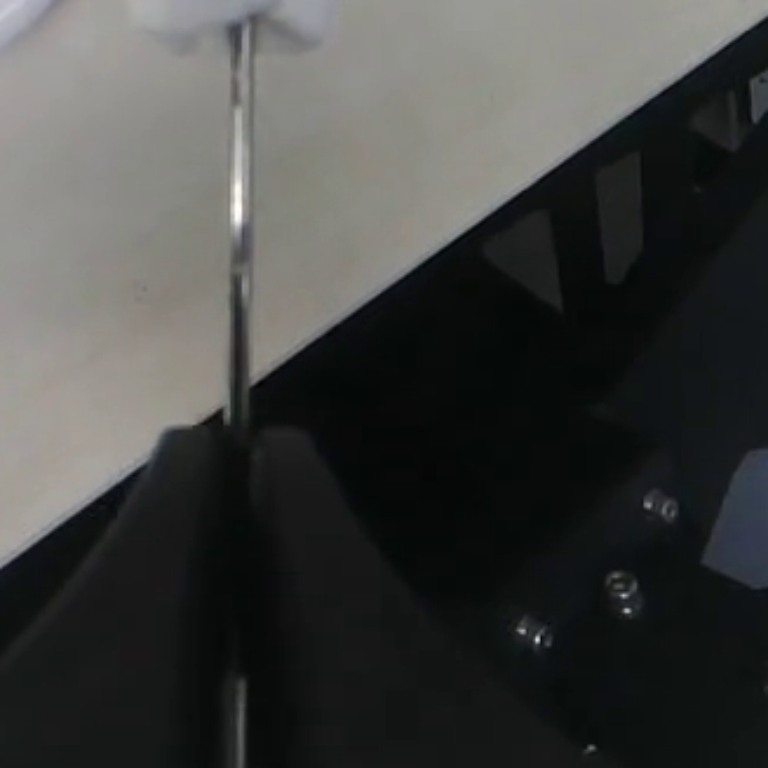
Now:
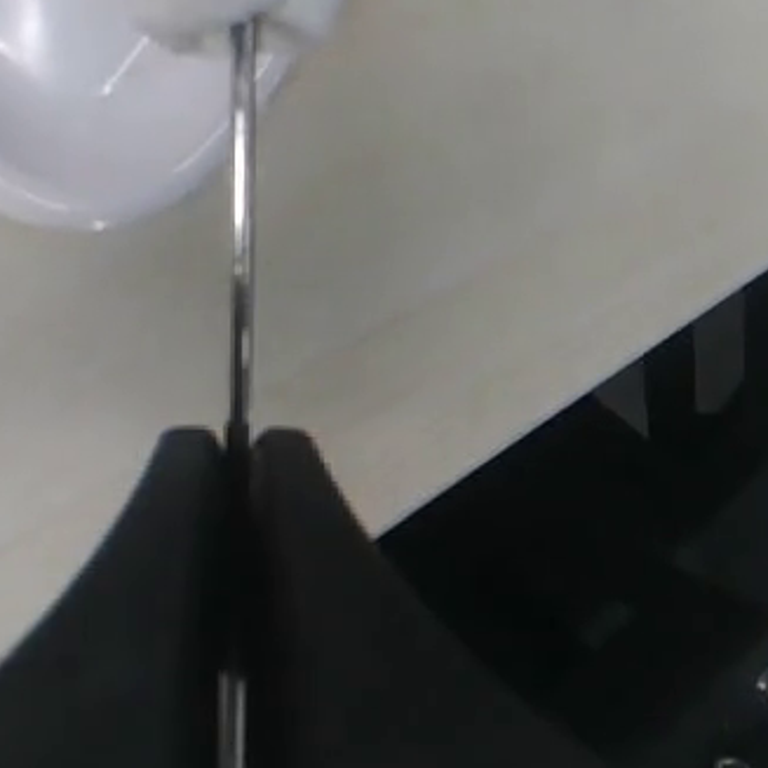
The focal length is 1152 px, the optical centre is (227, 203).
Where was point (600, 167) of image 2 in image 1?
[454, 12]
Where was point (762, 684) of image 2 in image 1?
[648, 504]
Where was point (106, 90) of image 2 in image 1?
out of view
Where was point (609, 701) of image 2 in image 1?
[503, 531]
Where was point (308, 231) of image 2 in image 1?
[155, 81]
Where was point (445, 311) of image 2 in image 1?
[306, 159]
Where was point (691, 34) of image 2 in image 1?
out of view
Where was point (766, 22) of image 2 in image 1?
out of view
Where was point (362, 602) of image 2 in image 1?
on the gripper
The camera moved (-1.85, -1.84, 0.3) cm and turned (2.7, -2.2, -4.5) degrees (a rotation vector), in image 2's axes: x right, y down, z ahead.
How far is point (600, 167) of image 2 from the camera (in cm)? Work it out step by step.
Same point in image 1: (454, 12)
Lens distortion: small
Corrected for the turn = (454, 12) rotated by (-2.7, 2.2, 4.5) degrees = (511, 86)
Shift in x = 511 - 600 = -89 px
Pixels from centre = 511 - 227 = 284 px
Depth = (focal length * move right - pixels from centre * move ahead) / shift = (1152 * (-1.85) - 284 * 0.3) / (-89) = (-2131.2 - 85.2) / (-89) = -2216.4 / (-89) = 24.9 cm
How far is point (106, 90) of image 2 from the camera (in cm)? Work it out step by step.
Same point in image 1: out of view, so can't triangulate
Estimated depth ~ 18.1 cm
